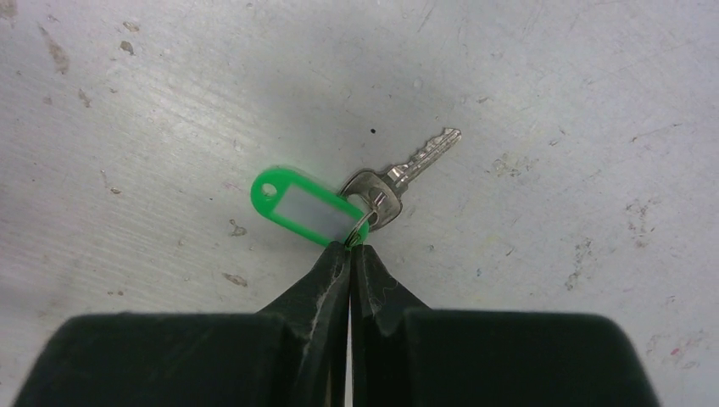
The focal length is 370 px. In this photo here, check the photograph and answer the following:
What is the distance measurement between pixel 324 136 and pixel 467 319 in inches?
4.25

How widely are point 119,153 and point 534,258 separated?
176mm

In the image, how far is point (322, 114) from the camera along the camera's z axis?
0.130m

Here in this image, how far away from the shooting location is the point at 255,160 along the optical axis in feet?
0.439

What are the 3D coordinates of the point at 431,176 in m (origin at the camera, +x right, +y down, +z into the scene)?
(0.030, -0.010, 0.146)

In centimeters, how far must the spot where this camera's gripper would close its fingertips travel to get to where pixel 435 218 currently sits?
3.8

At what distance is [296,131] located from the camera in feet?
0.431

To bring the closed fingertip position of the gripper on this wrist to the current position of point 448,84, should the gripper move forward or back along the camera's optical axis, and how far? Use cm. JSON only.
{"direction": "back", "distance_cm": 1.8}

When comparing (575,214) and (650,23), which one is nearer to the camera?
(650,23)

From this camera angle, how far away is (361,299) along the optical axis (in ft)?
0.278

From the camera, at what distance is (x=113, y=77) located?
11.6 centimetres

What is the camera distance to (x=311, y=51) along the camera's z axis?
0.396 ft

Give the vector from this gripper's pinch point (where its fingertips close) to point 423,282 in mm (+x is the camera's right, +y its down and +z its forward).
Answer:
(33, 18, 19)

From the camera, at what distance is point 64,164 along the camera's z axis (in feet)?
0.412

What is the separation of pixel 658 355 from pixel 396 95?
0.226m

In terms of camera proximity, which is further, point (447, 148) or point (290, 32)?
point (447, 148)

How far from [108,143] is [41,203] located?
1.38 inches

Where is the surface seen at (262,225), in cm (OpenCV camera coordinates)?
(-3.7, 0.9, 14.5)

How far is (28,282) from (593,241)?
0.242 meters

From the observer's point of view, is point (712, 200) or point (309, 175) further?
point (712, 200)

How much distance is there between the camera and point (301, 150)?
13.5cm

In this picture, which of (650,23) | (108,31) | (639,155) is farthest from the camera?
(639,155)

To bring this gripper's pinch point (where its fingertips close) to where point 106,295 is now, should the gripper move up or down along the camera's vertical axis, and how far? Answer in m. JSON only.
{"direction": "down", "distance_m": 0.020}

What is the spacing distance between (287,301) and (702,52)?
0.582 ft

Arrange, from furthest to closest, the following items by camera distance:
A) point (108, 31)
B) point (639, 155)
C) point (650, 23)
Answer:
1. point (639, 155)
2. point (650, 23)
3. point (108, 31)

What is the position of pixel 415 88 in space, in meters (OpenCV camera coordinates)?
(0.021, -0.041, 0.131)

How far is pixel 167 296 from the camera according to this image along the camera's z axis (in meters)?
0.153
